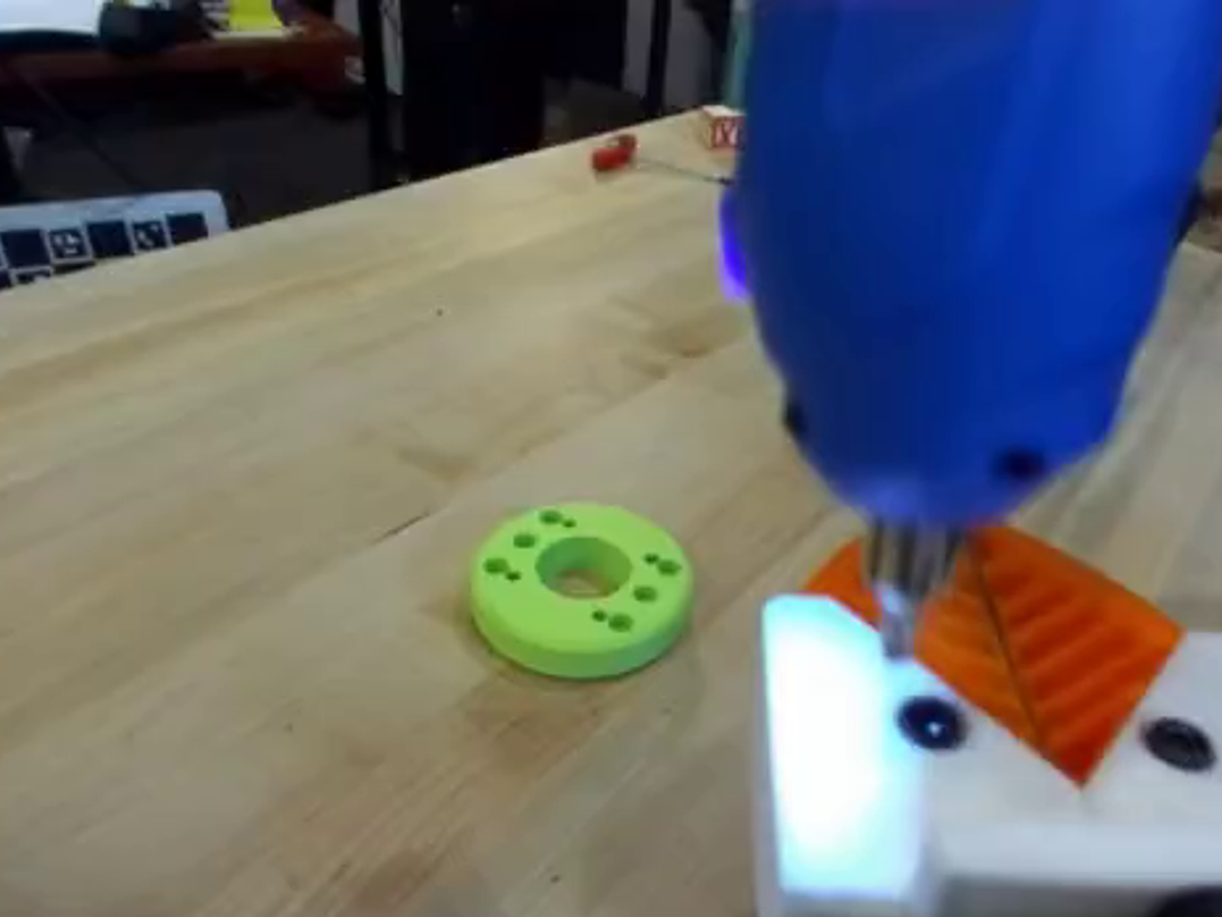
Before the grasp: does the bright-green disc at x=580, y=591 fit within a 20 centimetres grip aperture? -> yes
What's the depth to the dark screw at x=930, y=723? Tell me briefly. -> 11.8 centimetres or so.
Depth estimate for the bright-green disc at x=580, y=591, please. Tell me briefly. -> Looks like 39.8 centimetres.
